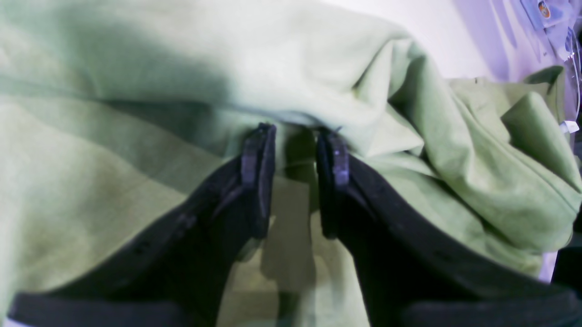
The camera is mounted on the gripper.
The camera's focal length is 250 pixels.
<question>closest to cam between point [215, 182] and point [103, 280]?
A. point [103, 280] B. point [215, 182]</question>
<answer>A</answer>
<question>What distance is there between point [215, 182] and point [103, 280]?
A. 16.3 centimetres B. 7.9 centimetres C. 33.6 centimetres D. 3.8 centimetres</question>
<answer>D</answer>
